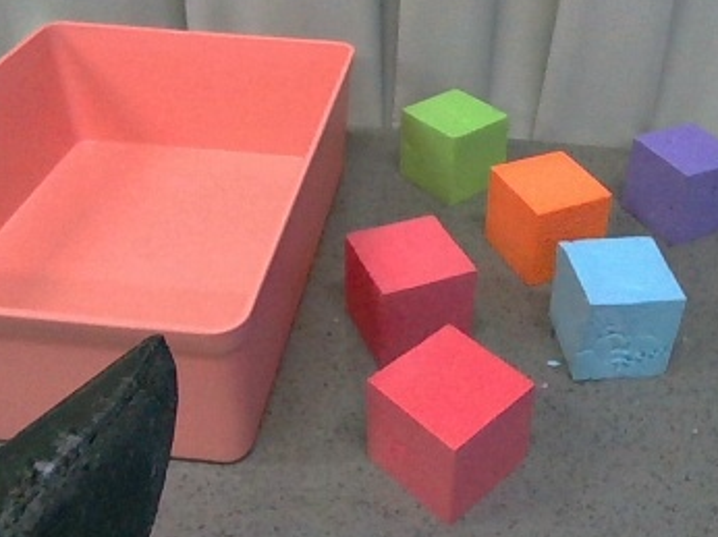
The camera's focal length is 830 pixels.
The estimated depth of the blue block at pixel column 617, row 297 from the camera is 0.461 meters.
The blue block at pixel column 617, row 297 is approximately 0.081 meters in width.
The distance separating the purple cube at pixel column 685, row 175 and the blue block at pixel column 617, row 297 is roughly 0.155 meters.
